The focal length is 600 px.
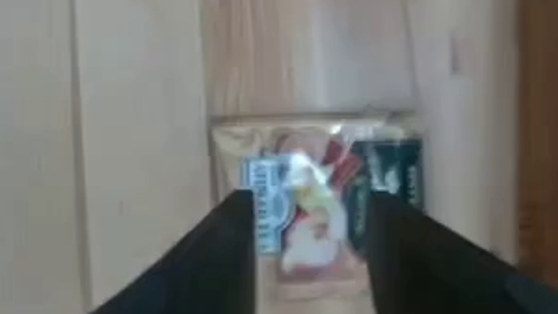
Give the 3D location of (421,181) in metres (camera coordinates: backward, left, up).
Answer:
(-0.223, -0.051, -0.008)

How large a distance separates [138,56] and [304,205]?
78mm

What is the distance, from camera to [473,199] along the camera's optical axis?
0.750 feet

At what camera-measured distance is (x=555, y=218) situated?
214 millimetres

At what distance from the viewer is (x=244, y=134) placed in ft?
0.701

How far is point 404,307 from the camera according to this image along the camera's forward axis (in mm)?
88

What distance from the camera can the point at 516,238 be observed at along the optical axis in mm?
231

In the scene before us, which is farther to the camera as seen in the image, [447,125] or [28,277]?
[447,125]

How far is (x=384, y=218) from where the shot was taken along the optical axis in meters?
0.098

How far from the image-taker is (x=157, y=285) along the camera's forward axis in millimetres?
71

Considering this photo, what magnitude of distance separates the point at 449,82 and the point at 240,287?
0.167 meters

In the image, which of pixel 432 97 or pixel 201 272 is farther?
pixel 432 97

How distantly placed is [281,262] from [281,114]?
52 millimetres

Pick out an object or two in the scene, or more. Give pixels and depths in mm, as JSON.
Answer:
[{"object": "pale tea sachet", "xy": [318, 171], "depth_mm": 215}]

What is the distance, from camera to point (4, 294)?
0.670 feet

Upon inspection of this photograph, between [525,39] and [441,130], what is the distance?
0.046 metres

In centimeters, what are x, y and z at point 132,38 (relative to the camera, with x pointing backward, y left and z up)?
(-20.9, 5.2, 4.2)

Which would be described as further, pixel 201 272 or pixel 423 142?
pixel 423 142
